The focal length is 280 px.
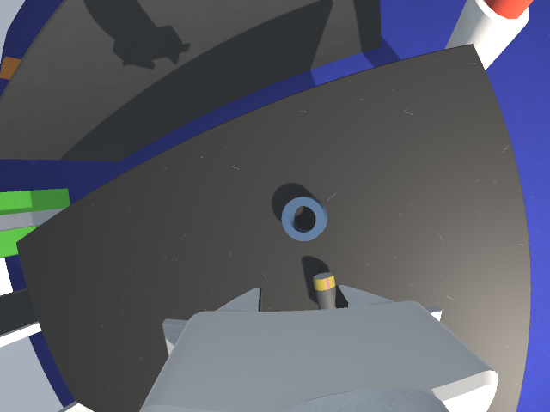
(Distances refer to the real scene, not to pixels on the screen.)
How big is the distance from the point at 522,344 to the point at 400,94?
1.284ft

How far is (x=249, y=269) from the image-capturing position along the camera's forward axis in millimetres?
379

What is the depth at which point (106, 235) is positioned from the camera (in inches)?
19.27

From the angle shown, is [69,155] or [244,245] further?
[69,155]

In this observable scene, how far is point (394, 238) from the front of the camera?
12.19 inches

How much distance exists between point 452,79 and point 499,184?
141 millimetres

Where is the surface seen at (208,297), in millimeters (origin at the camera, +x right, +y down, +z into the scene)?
(-104, 143, 409)

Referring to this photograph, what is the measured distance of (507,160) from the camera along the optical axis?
250 mm

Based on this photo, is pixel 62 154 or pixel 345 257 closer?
pixel 345 257

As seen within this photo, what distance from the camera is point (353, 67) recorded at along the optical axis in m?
0.93

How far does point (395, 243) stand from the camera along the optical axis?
30.9 cm

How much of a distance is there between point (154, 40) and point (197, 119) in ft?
2.02

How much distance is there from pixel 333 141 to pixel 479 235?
0.717ft

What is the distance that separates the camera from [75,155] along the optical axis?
1.06 m

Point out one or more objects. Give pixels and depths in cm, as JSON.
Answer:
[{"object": "battery", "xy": [325, 290], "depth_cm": 31.8}]

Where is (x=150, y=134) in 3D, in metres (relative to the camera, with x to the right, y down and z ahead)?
(-0.580, -0.335, 1.176)

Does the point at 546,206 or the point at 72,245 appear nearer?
the point at 72,245

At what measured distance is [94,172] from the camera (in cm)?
148.4
